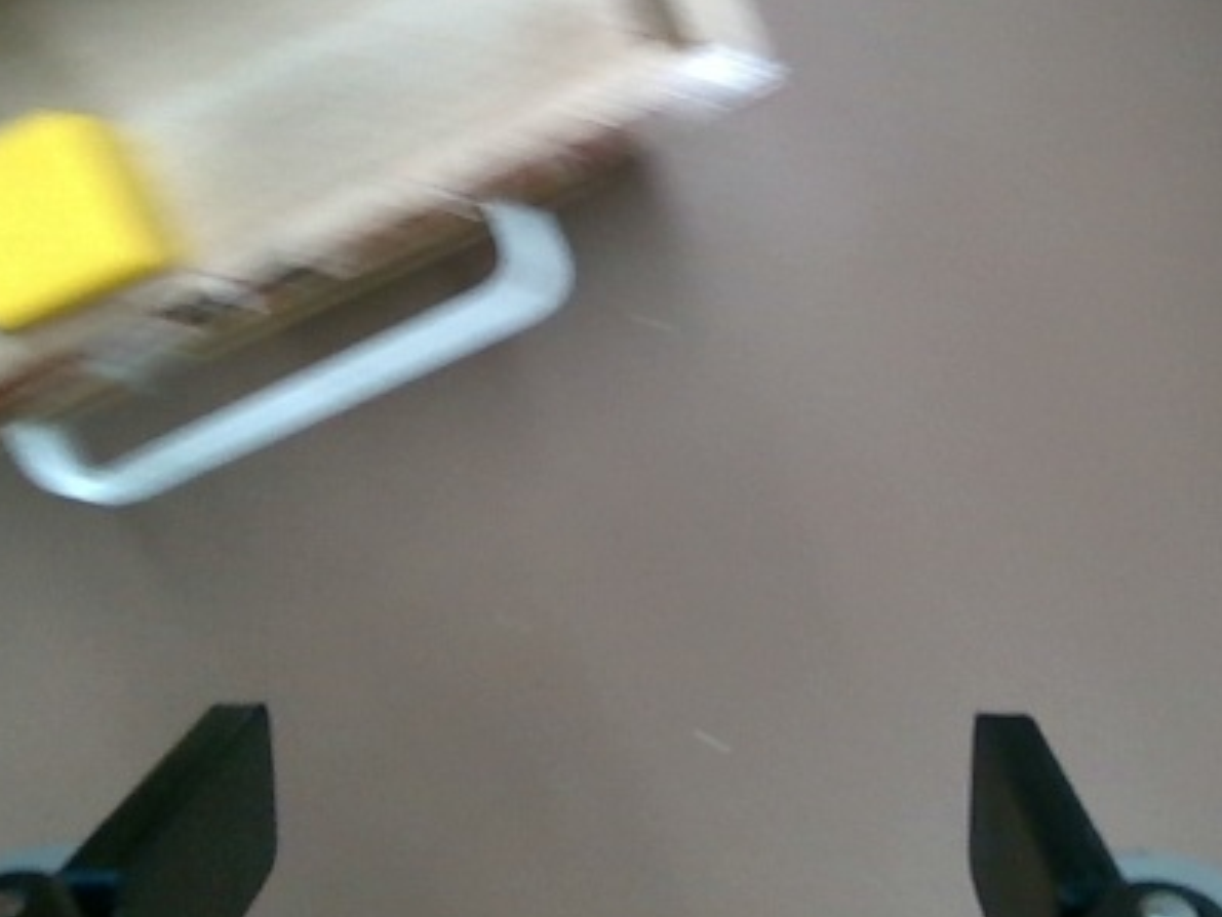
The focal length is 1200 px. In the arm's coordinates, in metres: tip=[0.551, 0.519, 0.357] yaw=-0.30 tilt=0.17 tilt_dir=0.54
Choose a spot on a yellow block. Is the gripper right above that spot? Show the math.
Yellow block: pixel (32, 213)
Going straight down, the gripper lands at: (587, 456)
Error right in the picture: about -0.165 m
Error up in the picture: about 0.094 m
Picture right, in the arm's axes = (cos(yaw), sin(yaw)) = (cos(-0.30), sin(-0.30)) = (0.955, -0.296)
Picture up, in the arm's axes = (-sin(yaw), cos(yaw)) = (0.296, 0.955)
Move = error right * picture right + error up * picture up = -0.165 * (0.955, -0.296) + 0.094 * (0.296, 0.955) = (-0.130, 0.139) m
Goal = tip + move = (0.551, 0.519) + (-0.130, 0.139) = (0.421, 0.658) m
Length of the move = sqrt((-0.130)^2 + 0.139^2) = 0.190 m
Lined up (within 0.02 m)? 0.190 >= 0.02, so no
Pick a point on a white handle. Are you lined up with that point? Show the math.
White handle: pixel (530, 281)
Going straight down, the gripper lands at: (587, 456)
Error right in the picture: about -0.019 m
Error up in the picture: about 0.073 m
Picture right, in the arm's axes = (cos(yaw), sin(yaw)) = (cos(-0.30), sin(-0.30)) = (0.955, -0.296)
Picture up, in the arm's axes = (-sin(yaw), cos(yaw)) = (0.296, 0.955)
Move = error right * picture right + error up * picture up = -0.019 * (0.955, -0.296) + 0.073 * (0.296, 0.955) = (0.003, 0.075) m
Goal = tip + move = (0.551, 0.519) + (0.003, 0.075) = (0.554, 0.594) m
Length of the move = sqrt(0.003^2 + 0.075^2) = 0.075 m
Lined up (within 0.02 m)? 0.075 >= 0.02, so no
